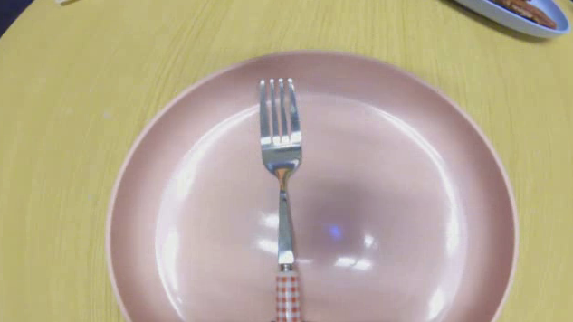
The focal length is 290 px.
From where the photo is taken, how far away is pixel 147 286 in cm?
11.9

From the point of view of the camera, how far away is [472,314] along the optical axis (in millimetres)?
107

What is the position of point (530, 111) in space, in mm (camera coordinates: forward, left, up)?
(164, -185, 55)

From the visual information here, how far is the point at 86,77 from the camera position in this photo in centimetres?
18.9

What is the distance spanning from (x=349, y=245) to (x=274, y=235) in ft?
0.123

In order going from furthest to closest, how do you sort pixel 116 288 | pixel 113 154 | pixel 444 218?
pixel 113 154, pixel 444 218, pixel 116 288

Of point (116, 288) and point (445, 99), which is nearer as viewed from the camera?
point (116, 288)

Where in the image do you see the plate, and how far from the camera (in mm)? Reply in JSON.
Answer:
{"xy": [437, 146], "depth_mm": 145}

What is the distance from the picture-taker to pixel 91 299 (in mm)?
134

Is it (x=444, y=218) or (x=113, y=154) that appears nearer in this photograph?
(x=444, y=218)

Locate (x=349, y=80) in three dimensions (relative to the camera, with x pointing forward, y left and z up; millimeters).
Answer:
(153, -34, 52)

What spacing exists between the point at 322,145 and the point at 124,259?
11.9 centimetres

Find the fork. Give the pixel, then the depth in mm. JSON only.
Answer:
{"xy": [281, 173], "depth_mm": 145}

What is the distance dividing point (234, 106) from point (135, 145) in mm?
56

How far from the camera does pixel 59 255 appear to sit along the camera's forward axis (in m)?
0.143

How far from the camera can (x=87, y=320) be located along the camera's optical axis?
129 mm

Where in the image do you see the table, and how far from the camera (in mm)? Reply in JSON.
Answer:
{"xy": [58, 146], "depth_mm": 169}

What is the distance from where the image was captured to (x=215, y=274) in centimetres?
13.1

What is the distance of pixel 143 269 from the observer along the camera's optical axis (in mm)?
122

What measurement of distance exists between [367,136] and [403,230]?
59mm
